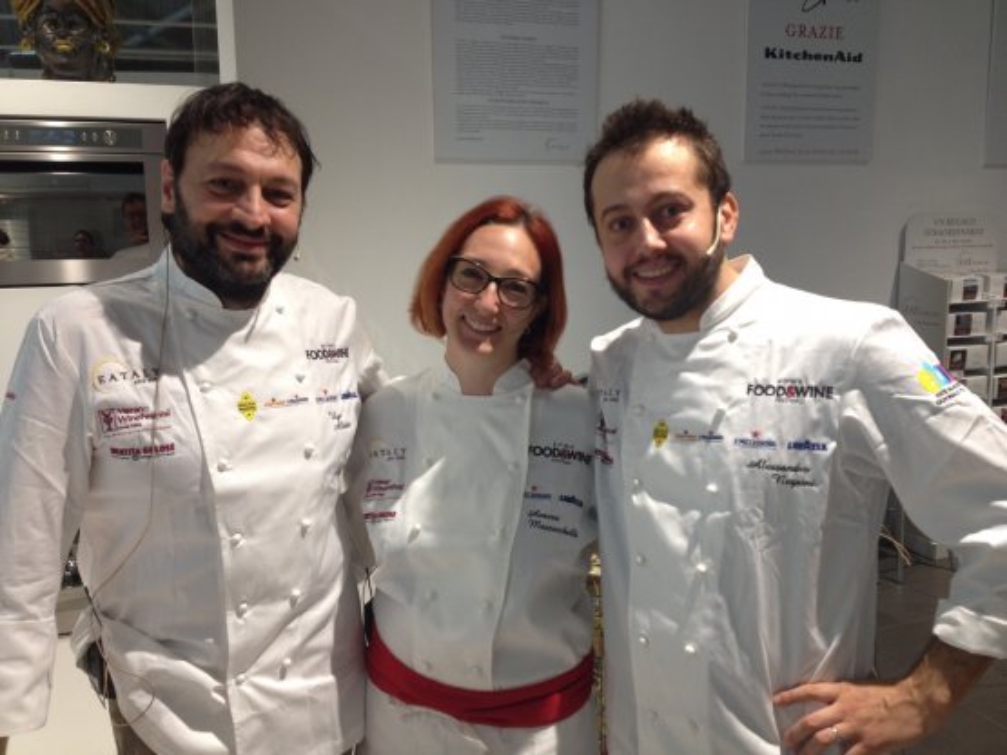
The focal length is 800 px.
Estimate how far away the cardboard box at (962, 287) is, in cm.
305.1
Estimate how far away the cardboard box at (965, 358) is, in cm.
307.4
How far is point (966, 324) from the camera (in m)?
3.055
